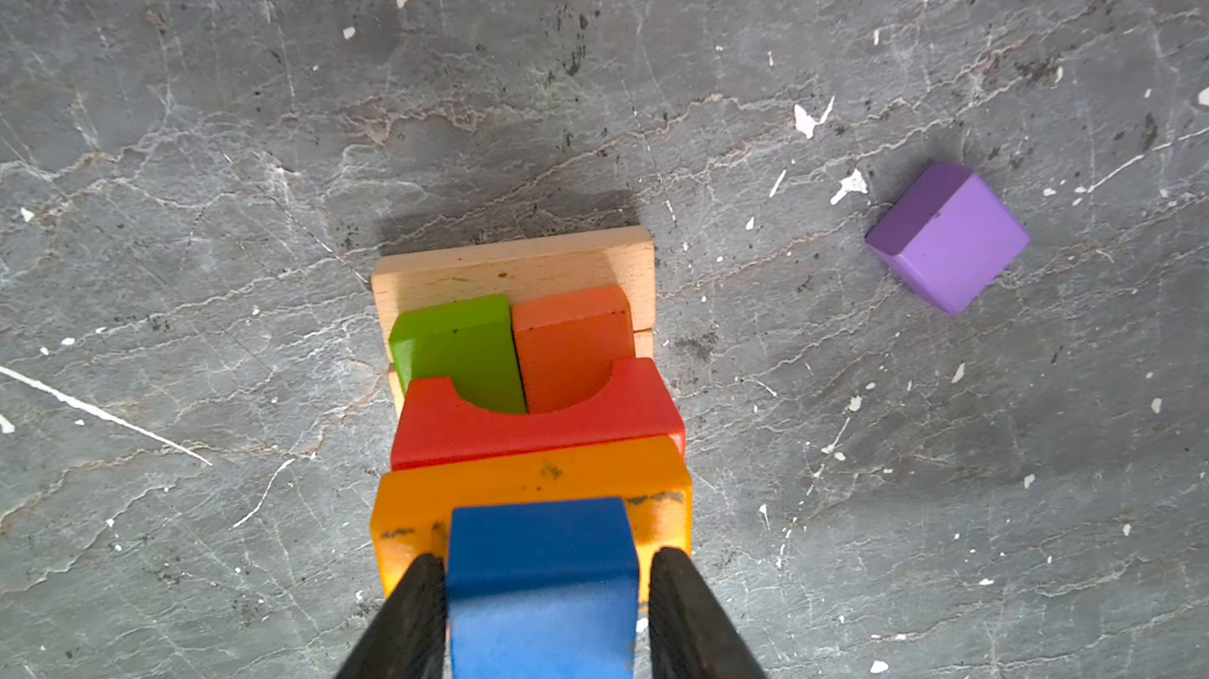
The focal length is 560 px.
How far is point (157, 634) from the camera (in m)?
0.194
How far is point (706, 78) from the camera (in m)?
0.149
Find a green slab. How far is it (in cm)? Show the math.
Location: (453, 340)
Endpoints: (397, 372), (515, 353)
Size in the image = √((515 - 397)² + (372 - 353)²) = 120 px
True size ≈ 2.9 cm
Depth = focal length × true size / size in the image = 560 × 2.9 / 120 = 13.5 cm
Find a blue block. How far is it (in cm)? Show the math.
Location: (542, 573)
Endpoints: (448, 613), (637, 600)
Size in the image = √((637 - 448)² + (613 - 600)²) = 189 px
True size ≈ 2.9 cm
Depth = focal length × true size / size in the image = 560 × 2.9 / 189 = 8.6 cm
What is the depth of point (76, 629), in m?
0.190
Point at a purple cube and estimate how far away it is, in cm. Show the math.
Location: (949, 237)
Endpoints: (904, 193), (992, 278)
Size in the image = √((992 - 904)² + (278 - 193)²) = 122 px
True size ≈ 3.4 cm
Depth = focal length × true size / size in the image = 560 × 3.4 / 122 = 15.6 cm
